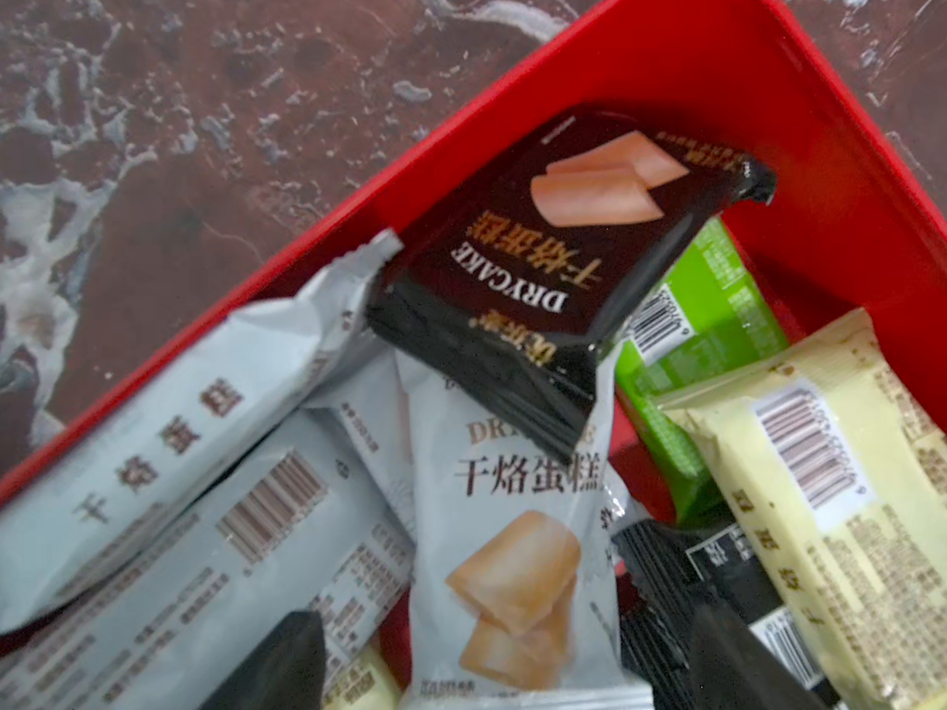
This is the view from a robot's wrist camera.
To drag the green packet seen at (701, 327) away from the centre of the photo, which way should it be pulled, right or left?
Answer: Right
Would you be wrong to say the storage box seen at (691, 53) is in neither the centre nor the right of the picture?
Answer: Yes
